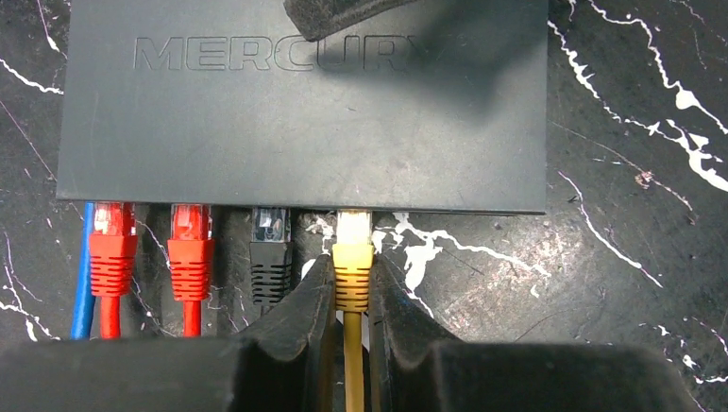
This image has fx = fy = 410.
### Okay, the surface at (327,290) versus the surface at (684,145): which one's closer to the camera?
the surface at (327,290)

### Could you estimate how far the surface at (531,296) is from the camera (millimetres)?
147 mm

### Work out how far the surface at (710,268) is from the camera's viewpoint. [millimetres]
144 mm

### So how far away from us is the surface at (371,94) in this picture (millimetres)?
130 mm

